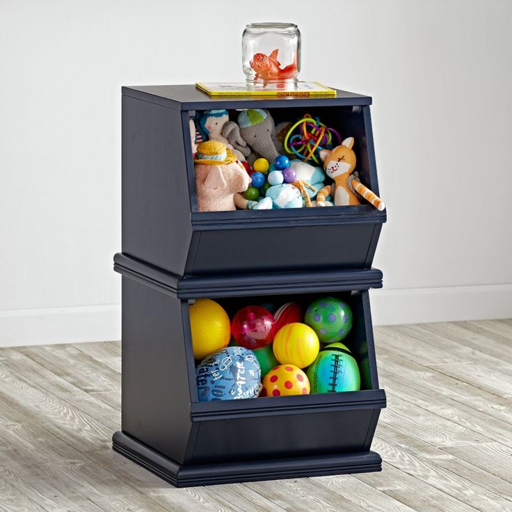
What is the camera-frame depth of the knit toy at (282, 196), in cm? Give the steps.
Edge pixels: (265, 196), (302, 196)
True size across the view ~ 8.4 cm
Size in pixels = 302 - 265 = 37 px
Focal length ~ 1850 px
Depth = focal length * true size / size in pixels = 1850 * 8.4 / 37 = 420.0 cm
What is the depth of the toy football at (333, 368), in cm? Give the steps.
Edge pixels: (306, 372), (359, 372)
True size across the view ~ 12.7 cm
Size in pixels = 359 - 306 = 53 px
Depth = focal length * true size / size in pixels = 1850 * 12.7 / 53 = 443.3 cm
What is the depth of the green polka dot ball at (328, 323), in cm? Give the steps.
Edge pixels: (304, 320), (352, 320)
True size across the view ~ 11.7 cm
Size in pixels = 352 - 304 = 48 px
Depth = focal length * true size / size in pixels = 1850 * 11.7 / 48 = 450.9 cm
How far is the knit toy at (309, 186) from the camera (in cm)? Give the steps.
Edge pixels: (290, 163), (313, 205)
True size across the view ~ 11.4 cm
Size in pixels = sqrt((313 - 290)**2 + (205 - 163)**2) = 48 px
Depth = focal length * true size / size in pixels = 1850 * 11.4 / 48 = 439.4 cm
